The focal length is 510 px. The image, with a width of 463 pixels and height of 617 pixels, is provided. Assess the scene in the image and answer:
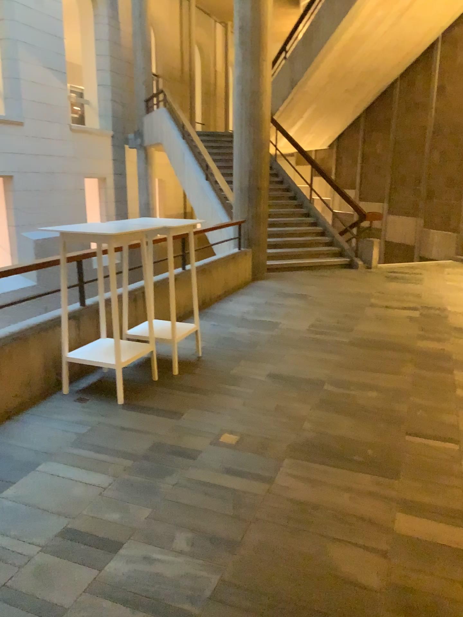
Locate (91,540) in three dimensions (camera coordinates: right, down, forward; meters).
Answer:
(-0.59, 1.01, 2.18)

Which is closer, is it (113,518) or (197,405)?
(113,518)

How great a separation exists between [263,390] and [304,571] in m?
1.77

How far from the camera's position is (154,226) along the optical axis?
352 cm

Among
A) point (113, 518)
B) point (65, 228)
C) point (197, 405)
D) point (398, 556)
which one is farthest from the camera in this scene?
point (197, 405)

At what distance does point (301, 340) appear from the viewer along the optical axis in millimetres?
4887

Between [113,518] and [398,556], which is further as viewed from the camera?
[113,518]

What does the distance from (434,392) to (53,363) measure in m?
2.78

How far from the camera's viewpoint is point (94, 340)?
412cm

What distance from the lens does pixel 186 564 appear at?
6.74ft

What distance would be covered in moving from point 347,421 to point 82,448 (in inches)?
64.4

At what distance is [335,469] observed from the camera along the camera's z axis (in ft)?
8.92

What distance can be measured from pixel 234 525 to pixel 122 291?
6.97ft

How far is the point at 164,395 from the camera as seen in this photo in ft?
11.9

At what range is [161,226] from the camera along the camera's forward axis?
3.56 m

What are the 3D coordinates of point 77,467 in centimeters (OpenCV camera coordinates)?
(-82, 88, 273)

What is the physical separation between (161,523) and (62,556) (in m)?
0.43

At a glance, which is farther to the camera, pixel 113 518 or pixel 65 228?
pixel 65 228

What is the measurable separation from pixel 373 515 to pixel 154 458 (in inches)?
46.9

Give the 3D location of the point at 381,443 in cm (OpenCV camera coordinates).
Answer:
(88, 83, 301)

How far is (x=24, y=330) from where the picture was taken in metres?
3.46

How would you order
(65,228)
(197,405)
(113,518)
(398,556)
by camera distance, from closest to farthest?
(398,556) → (113,518) → (65,228) → (197,405)

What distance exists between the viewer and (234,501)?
8.04 ft
